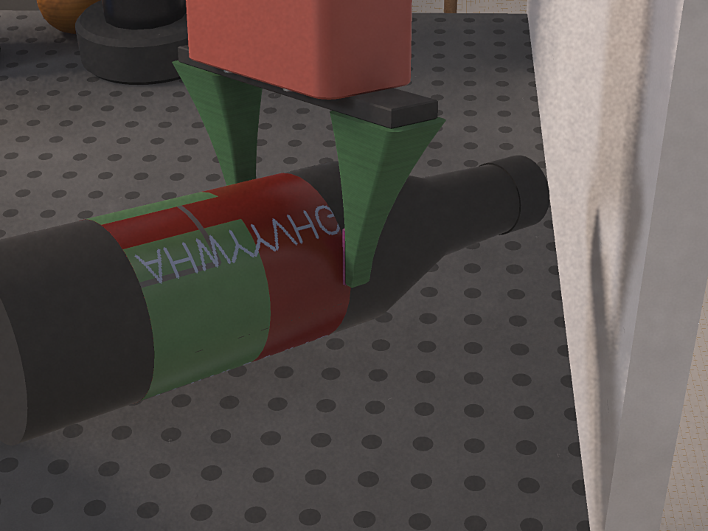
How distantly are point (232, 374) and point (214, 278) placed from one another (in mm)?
207

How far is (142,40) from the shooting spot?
78.9 centimetres

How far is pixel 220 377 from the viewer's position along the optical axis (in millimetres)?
541

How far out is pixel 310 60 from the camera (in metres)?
0.33

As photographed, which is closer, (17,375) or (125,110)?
(17,375)

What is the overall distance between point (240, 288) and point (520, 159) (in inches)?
6.17

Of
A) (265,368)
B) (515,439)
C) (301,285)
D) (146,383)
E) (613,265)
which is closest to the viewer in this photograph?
(146,383)

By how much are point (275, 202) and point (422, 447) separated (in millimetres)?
176

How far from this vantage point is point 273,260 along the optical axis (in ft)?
1.16

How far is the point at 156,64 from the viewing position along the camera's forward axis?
0.80 metres

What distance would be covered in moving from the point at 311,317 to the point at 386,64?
0.285 feet

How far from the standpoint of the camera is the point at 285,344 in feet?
1.22

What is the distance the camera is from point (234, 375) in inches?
21.35

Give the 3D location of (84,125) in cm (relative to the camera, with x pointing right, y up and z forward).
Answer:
(-18.3, 9.5, 76.0)

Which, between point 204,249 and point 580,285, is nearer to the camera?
point 204,249

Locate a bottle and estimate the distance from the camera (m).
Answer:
(219, 282), 0.343 m

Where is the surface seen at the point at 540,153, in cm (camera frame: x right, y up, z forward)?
(11.9, 7.1, 71.2)

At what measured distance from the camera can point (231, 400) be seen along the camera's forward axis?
0.53 meters
